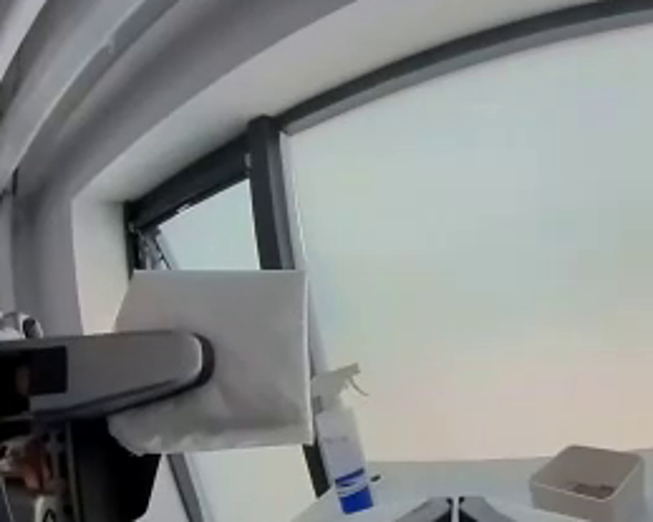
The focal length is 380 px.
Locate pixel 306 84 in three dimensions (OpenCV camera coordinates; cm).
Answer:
(-7.8, -52.2, 114.9)

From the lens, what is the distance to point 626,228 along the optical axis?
726 mm

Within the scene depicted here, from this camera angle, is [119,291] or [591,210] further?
[119,291]

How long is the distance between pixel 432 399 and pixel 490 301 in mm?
335

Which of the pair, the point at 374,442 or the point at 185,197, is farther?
the point at 185,197

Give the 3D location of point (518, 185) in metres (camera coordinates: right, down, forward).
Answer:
(0.475, -0.210, 0.895)

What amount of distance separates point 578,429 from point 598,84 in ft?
3.007

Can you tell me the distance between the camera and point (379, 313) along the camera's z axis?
1118mm

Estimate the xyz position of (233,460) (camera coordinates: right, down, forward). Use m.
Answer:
(-0.416, 0.782, 1.475)

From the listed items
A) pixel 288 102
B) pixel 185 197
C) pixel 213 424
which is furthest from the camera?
pixel 185 197

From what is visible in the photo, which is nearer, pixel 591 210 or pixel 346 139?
pixel 591 210

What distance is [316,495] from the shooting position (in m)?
1.122

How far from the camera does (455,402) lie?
0.966m

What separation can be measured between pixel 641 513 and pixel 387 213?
960 millimetres

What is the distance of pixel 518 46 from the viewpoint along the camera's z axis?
895 mm

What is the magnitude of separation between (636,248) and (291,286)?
2.944 feet

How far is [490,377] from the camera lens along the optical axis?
2.984 feet

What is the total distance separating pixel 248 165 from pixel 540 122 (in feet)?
3.028

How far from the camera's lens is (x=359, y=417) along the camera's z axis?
3.775ft

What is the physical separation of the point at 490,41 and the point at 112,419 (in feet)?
3.644

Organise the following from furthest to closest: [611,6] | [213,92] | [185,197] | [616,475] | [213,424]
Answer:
1. [185,197]
2. [213,92]
3. [611,6]
4. [616,475]
5. [213,424]

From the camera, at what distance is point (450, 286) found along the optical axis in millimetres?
992

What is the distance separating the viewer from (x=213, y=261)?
61.41 inches
